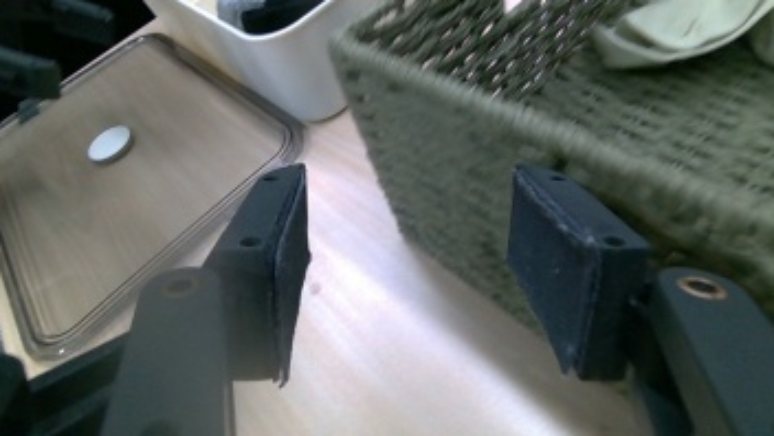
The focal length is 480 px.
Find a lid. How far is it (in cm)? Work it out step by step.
Position in the image: (113, 177)
Edges: (1, 267), (229, 79)
Size in pixels = sqrt((229 - 1)^2 + (267 - 79)^2) = 296 px
Real size: about 20.3 cm
Distance = focal length * real size / size in pixels = 480 * 20.3 / 296 = 32.9 cm
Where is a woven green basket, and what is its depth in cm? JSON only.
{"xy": [728, 150], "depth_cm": 21.7}
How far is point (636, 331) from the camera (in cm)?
7.0
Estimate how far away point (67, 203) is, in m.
0.345
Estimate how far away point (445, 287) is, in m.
0.220
